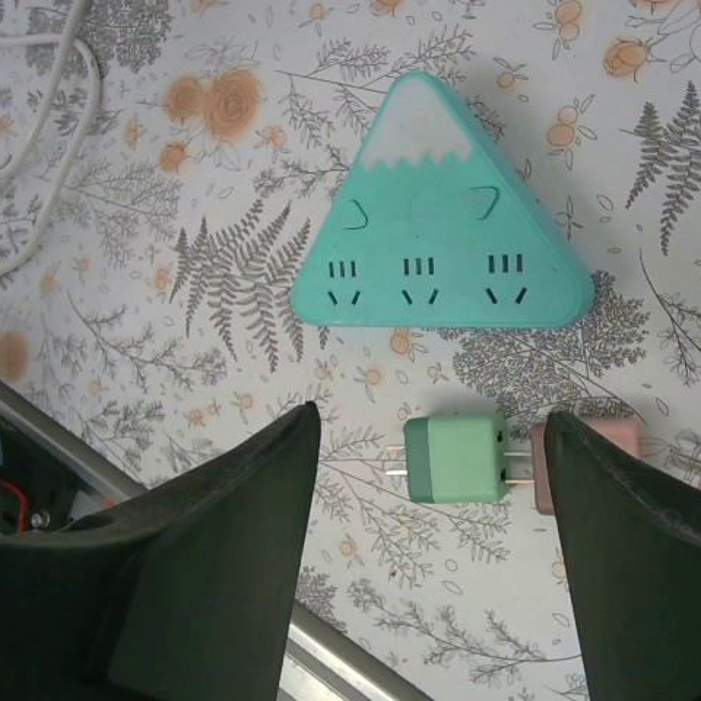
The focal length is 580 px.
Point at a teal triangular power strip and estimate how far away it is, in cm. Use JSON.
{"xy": [437, 237], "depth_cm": 26.3}
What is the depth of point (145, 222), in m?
0.389
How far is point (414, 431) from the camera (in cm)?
27.7
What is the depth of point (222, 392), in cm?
35.8
